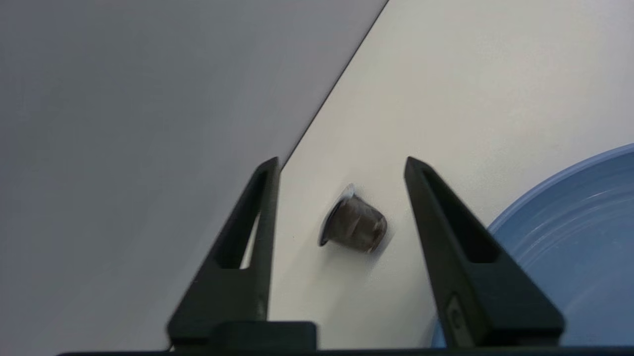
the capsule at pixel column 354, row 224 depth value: 15.7 cm
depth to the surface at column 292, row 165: 20.6 cm
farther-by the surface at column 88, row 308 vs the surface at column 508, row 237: 3.0 cm
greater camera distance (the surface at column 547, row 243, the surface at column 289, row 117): the surface at column 289, row 117
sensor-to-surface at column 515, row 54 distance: 17.1 cm
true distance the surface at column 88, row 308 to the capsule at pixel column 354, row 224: 14.0 cm
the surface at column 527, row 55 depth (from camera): 16.8 cm
